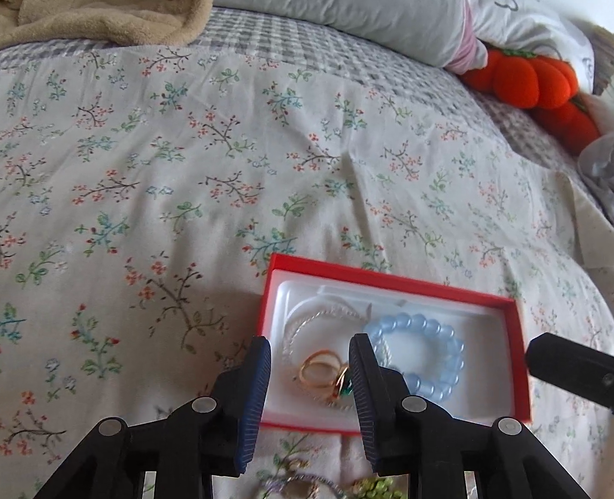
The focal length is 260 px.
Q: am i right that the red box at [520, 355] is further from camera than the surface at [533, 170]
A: No
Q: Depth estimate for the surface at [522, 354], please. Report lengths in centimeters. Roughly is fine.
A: Close to 17 cm.
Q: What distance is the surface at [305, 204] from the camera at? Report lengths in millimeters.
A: Its depth is about 276 mm.
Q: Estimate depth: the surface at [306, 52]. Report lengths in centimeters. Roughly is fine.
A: Close to 38 cm.
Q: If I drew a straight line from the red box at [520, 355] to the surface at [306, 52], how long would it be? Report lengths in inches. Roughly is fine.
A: Roughly 17 in in a straight line.
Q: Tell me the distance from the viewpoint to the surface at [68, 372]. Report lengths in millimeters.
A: Looks like 143 mm.
